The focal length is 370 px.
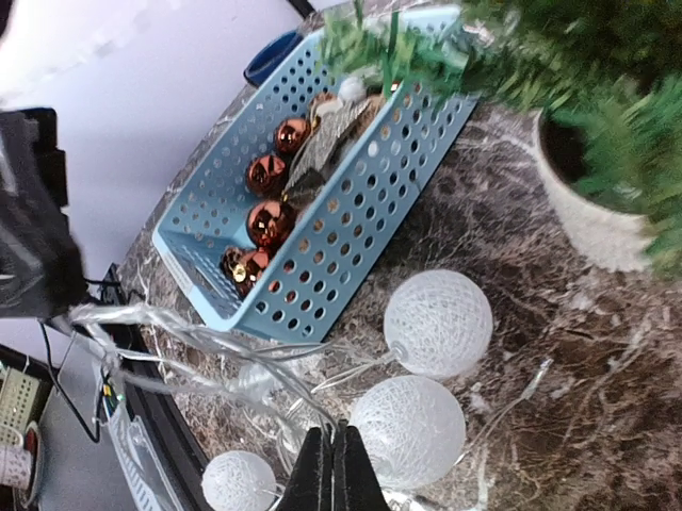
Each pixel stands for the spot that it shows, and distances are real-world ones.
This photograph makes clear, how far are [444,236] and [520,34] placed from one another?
16.2 cm

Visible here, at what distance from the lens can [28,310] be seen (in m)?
0.06

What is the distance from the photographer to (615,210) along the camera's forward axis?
12.1 centimetres

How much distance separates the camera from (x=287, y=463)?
22.8 centimetres

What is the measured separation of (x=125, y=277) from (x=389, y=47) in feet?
2.03

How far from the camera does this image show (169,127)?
2.135 ft

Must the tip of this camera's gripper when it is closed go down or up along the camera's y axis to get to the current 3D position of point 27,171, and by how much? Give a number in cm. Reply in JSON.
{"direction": "up", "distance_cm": 7.5}

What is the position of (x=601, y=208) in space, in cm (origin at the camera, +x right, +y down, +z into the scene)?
(11.5, -2.1, 12.6)

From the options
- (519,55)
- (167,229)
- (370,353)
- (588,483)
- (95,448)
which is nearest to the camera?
(519,55)

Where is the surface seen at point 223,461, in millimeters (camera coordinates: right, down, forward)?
(-74, 140, 215)

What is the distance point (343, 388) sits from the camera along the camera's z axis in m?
0.23

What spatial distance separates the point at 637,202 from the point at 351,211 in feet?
0.53

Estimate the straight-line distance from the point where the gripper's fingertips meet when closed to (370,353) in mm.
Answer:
145

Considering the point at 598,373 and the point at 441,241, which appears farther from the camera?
the point at 441,241

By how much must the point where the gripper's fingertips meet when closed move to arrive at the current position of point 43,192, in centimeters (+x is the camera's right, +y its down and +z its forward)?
(-7.4, -6.8, -2.1)

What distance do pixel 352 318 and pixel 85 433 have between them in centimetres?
47.5

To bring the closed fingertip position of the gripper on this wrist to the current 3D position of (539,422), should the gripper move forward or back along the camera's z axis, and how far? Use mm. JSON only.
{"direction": "forward", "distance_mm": 61}

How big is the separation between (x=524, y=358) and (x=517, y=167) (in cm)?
13.5

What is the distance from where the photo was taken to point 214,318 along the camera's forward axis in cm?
20.9

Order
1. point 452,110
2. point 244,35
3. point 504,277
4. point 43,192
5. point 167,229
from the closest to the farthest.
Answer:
point 43,192 → point 504,277 → point 452,110 → point 167,229 → point 244,35

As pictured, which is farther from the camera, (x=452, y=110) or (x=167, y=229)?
(x=167, y=229)

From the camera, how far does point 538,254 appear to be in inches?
7.77

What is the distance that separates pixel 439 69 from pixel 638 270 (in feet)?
0.54

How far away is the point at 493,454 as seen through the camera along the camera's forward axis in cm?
16.0

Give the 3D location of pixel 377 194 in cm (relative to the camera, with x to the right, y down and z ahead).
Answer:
(3.1, -4.1, 23.8)

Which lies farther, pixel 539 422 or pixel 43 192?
pixel 539 422

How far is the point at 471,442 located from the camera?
0.17 metres
